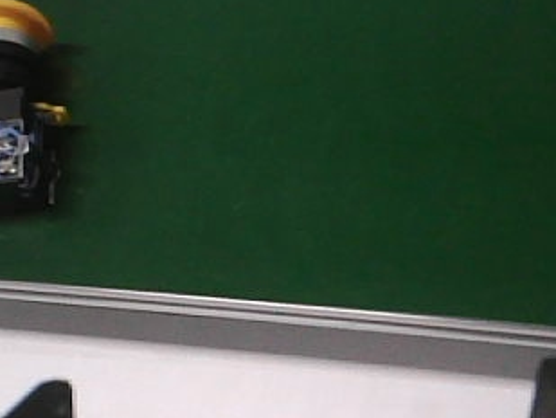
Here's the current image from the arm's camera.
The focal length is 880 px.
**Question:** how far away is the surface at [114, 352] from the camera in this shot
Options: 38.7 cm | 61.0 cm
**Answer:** 38.7 cm

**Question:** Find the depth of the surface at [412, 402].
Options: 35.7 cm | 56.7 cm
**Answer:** 35.7 cm

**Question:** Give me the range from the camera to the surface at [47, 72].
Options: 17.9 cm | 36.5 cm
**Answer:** 36.5 cm

